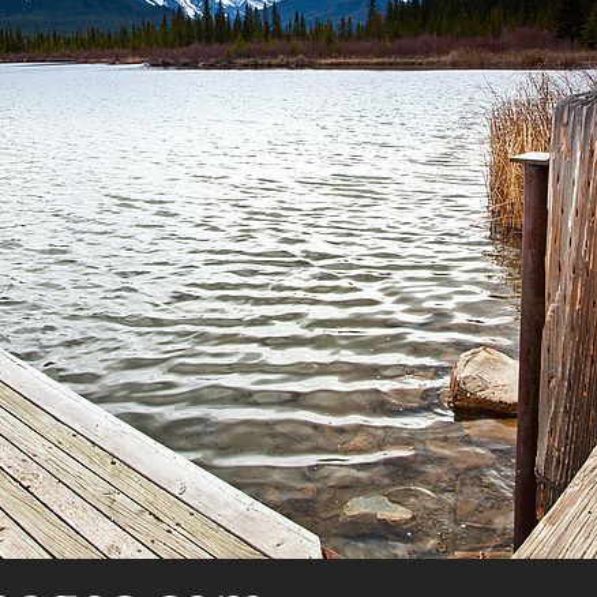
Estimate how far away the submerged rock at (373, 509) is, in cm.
402.3
